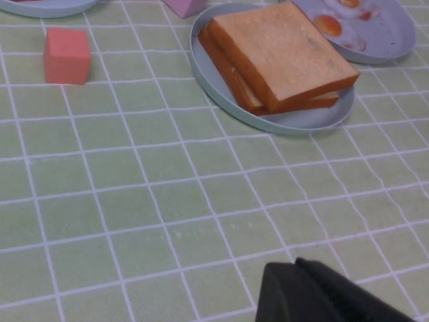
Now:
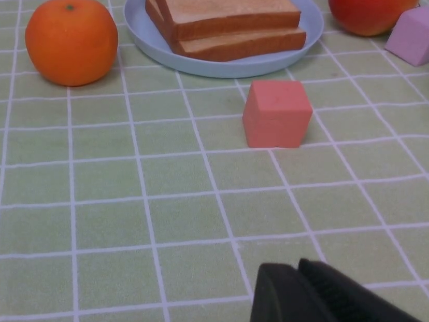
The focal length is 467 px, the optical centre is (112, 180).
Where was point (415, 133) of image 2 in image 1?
[169, 75]
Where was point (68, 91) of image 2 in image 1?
out of view
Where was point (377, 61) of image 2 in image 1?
[155, 11]
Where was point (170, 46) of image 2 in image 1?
out of view
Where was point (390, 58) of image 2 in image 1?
[165, 10]
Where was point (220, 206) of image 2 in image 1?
[18, 131]
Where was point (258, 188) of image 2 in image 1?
[49, 117]
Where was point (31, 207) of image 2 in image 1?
out of view
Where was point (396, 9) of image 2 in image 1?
out of view
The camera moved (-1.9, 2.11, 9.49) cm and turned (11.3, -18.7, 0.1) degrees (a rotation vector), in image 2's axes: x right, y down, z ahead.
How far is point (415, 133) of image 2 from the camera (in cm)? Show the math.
Same point in image 1: (169, 75)
Lens distortion: small
Corrected for the turn = (169, 75) rotated by (-11.3, 18.7, -0.1) degrees = (333, 164)
Disparity in x = 333 - 415 = -82 px
Pixels from centre = 333 - 112 = 221 px
Depth = (focal length × move right - pixels from centre × move ahead) / disparity = (467 × (-1.9) - 221 × 9.49) / (-82) = (-887.3 - 2097.29) / (-82) = -2984.59 / (-82) = 36.4 cm
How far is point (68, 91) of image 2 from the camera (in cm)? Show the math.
Same point in image 1: out of view, so can't triangulate
Depth by eye ≈ 40.9 cm
